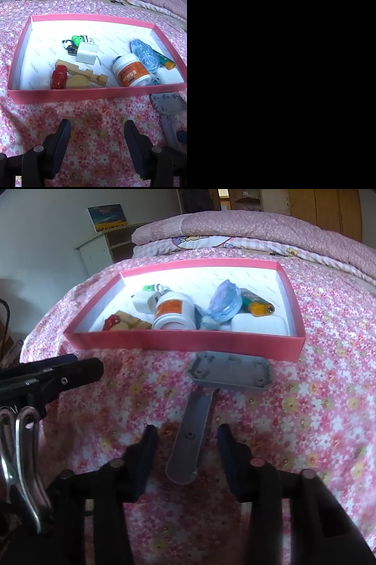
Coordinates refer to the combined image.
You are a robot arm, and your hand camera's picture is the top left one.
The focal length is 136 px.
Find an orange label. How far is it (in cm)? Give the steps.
Position in the image: (132, 70)
Endpoints: (119, 80), (144, 66)
Apparent span = √((144 − 119)² + (80 − 66)²) = 29 px
True span ≈ 3.8 cm
Distance = focal length × true span ÷ apparent span = 136 × 3.8 ÷ 29 = 17.8 cm
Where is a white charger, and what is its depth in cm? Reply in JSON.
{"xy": [88, 53], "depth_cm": 18.9}
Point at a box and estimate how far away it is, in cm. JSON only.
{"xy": [100, 95], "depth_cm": 16.7}
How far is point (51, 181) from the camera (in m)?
0.111
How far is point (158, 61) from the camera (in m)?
0.213
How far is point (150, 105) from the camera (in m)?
0.187
